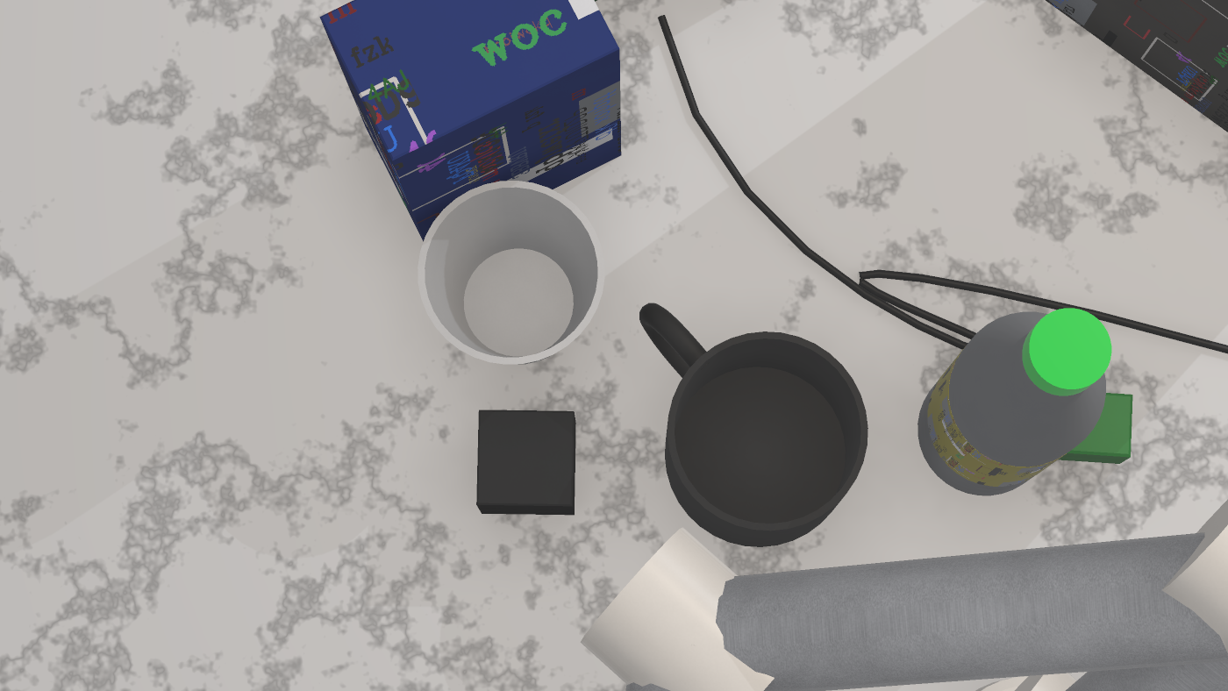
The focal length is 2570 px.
what depth is the surface at (812, 561) at
In millimeters, please.
1152 mm
how far away is the bottle at pixel (1016, 400) from the surface at (1028, 597)
In millimeters, please.
101 mm
What is the depth value of the box at pixel (480, 92) in millimeters?
1002 mm
How far is the cube at pixel (526, 462) from where the picture was taken in millimeters?
1118 mm
Is it the bottle at pixel (1016, 400) or the mug at pixel (758, 431) that's closer to the camera?
The bottle
which of the surface at (280, 163) and the surface at (417, 56) does the camera see from farther away
The surface at (280, 163)
Is the surface at (953, 472) or the surface at (1028, 597) the nearer one?
The surface at (1028, 597)
Is the surface at (735, 82) at less than 600 mm from the camera? True or false?
False
